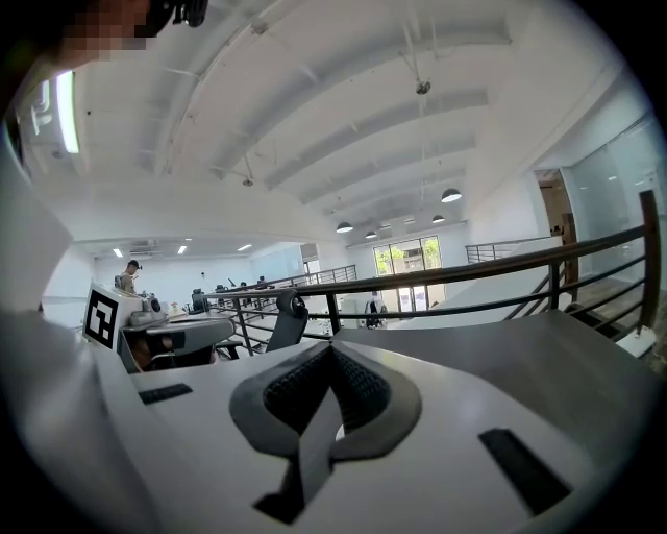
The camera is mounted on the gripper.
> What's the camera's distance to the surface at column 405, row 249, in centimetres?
660.8 centimetres
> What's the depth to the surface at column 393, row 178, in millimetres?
4624 millimetres
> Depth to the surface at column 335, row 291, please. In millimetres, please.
1029 millimetres
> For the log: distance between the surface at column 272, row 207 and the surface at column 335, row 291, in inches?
170.9 inches
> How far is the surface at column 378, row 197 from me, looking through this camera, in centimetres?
547.9 centimetres
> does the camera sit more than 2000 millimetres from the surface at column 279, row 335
nope
